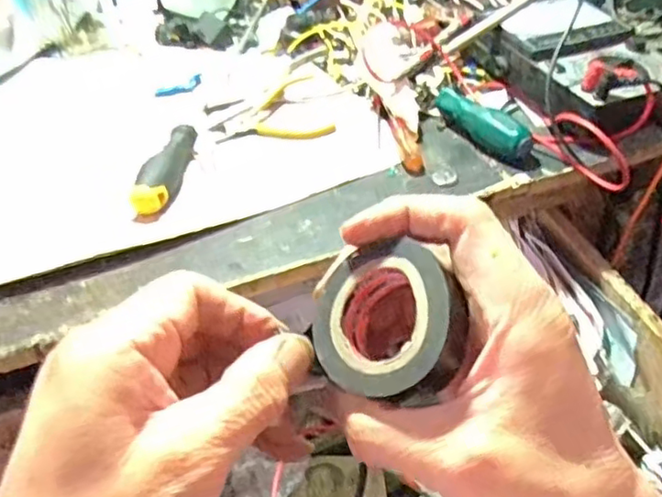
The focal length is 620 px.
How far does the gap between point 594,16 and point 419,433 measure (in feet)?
1.614

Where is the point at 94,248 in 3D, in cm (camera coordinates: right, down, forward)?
(-16.5, 0.0, 43.4)

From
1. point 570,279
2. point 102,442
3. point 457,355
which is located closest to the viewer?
point 102,442

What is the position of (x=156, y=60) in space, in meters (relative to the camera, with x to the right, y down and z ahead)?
(-0.180, -0.194, 0.640)

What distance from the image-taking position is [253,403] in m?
0.203

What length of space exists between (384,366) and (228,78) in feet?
1.458

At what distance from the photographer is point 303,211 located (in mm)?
454

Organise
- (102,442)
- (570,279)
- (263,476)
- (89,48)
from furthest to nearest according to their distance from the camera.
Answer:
(89,48) > (570,279) > (263,476) > (102,442)

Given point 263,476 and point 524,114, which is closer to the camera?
point 263,476

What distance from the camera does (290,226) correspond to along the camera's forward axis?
1.453ft

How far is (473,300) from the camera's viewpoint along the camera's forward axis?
0.724ft

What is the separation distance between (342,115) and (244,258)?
182 millimetres

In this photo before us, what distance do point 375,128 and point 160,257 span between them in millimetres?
207

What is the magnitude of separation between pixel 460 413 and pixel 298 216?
0.854 ft

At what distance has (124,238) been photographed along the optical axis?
440 millimetres

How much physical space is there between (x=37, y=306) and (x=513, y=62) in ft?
1.349

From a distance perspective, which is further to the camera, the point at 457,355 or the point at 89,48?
the point at 89,48

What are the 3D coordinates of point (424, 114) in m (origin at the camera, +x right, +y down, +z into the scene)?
(0.080, -0.116, 0.537)

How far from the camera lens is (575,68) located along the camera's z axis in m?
0.496

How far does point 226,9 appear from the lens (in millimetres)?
696

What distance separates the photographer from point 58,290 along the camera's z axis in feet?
1.344

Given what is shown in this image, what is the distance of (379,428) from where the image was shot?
213mm
